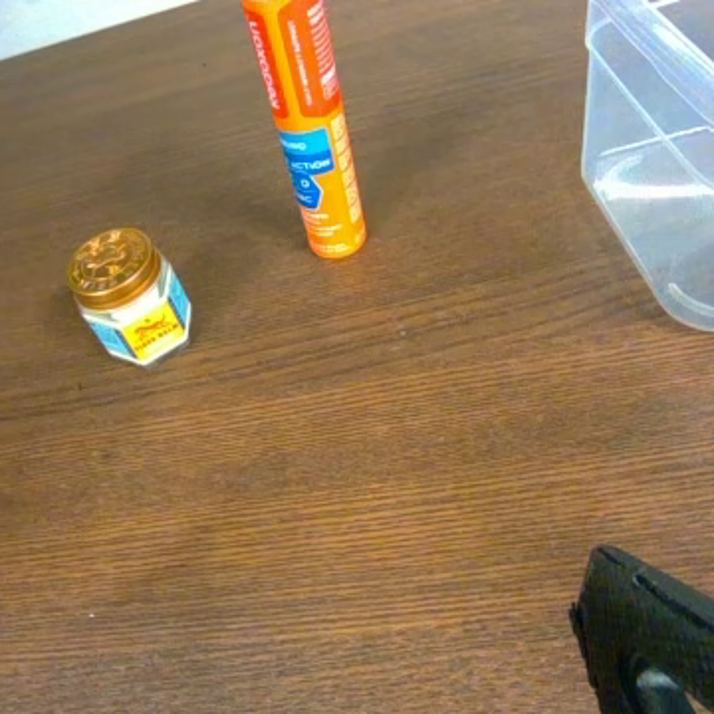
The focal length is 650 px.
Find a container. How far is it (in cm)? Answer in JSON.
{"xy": [296, 40], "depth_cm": 22.5}
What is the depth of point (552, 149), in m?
0.32
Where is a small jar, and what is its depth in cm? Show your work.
Position in the image: (123, 280)
Opposite edges: (96, 236), (163, 355)
Apparent size = sqrt((163 - 96)^2 + (355 - 236)^2) = 137 px
Physical size: about 5.9 cm
Distance from the camera = focal length * physical size / apparent size = 650 * 5.9 / 137 = 28.0 cm
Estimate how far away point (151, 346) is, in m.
0.28
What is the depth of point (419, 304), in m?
0.28
